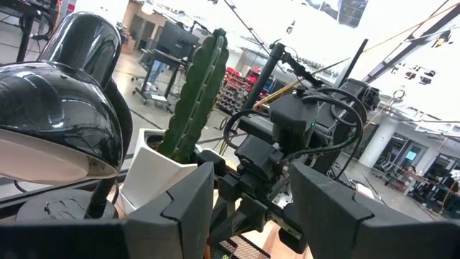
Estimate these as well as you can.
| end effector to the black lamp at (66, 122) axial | 6.4 cm |
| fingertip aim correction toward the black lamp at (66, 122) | 13.1 cm left, 0.4 cm up |
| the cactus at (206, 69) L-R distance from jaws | 5.3 cm left |
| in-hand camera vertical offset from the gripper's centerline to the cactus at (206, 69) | 2.1 cm up |
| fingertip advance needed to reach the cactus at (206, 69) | 30.0 cm |
